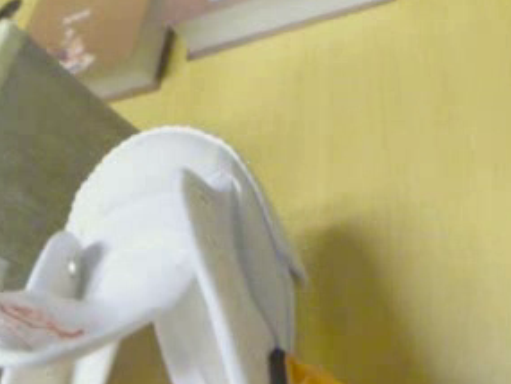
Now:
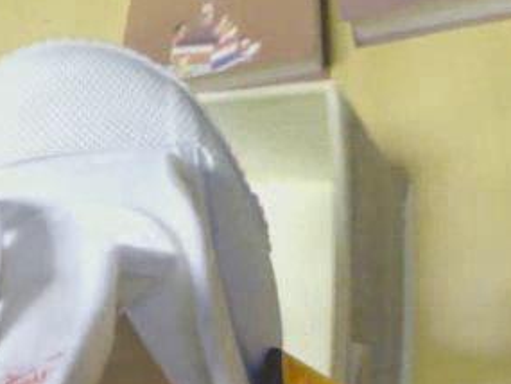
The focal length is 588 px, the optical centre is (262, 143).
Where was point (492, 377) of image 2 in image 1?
out of view
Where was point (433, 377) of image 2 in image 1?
hidden
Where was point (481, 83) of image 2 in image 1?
[285, 79]
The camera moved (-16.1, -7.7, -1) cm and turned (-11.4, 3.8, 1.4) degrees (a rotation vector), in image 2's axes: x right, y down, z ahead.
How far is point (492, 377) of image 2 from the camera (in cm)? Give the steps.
Match in image 1: out of view, so can't triangulate
Depth ≈ 30.8 cm
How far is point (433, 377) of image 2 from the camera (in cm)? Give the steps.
Match in image 1: hidden, so can't triangulate
Depth ≈ 31.9 cm
